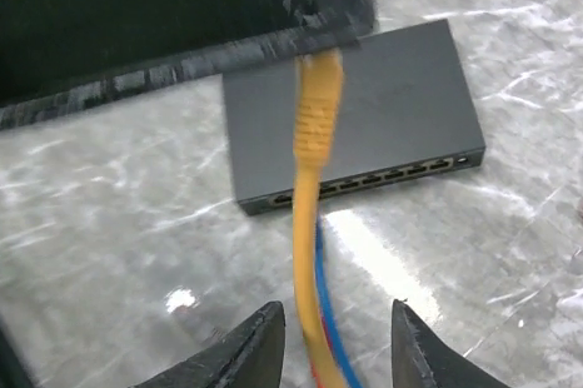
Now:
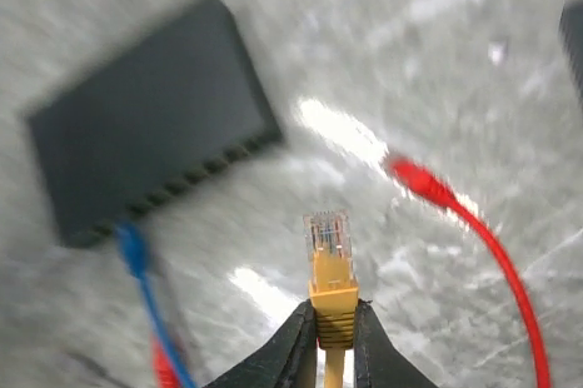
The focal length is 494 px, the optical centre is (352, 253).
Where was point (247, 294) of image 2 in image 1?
[416, 297]
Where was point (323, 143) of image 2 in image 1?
[519, 179]
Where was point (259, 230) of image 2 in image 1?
[442, 241]
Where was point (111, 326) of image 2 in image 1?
[255, 297]
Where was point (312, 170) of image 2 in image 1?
[504, 200]
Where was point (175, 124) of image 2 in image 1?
[393, 123]
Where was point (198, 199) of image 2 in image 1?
[382, 198]
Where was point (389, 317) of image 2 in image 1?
[564, 347]
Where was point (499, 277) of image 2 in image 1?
out of view
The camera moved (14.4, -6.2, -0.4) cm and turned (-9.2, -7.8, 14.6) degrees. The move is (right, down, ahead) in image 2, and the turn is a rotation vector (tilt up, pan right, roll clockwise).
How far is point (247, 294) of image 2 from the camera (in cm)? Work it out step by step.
Match in image 1: (416, 297)
Lens distortion: small
Corrected for the turn = (416, 297) rotated by (9.2, 7.8, -14.6) degrees = (485, 192)
Disparity in x = 485 − 247 = 238 px
Pixels from centre = 485 − 352 = 133 px
Depth = (focal length × move right − pixels from centre × move ahead) ÷ disparity = (494 × 14.4 − 133 × (-0.4)) ÷ 238 = (7113.6 − (-53.2)) ÷ 238 = 7166.8 ÷ 238 = 30.1 cm
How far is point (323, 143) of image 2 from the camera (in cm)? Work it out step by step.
Match in image 1: (519, 179)
Lens distortion: small
Corrected for the turn = (519, 179) rotated by (9.2, 7.8, -14.6) degrees = (569, 35)
Disparity in x = 569 − 323 = 246 px
Pixels from centre = 569 − 352 = 217 px
Depth = (focal length × move right − pixels from centre × move ahead) ÷ disparity = (494 × 14.4 − 217 × (-0.4)) ÷ 246 = (7113.6 − (-86.8)) ÷ 246 = 7200.4 ÷ 246 = 29.3 cm
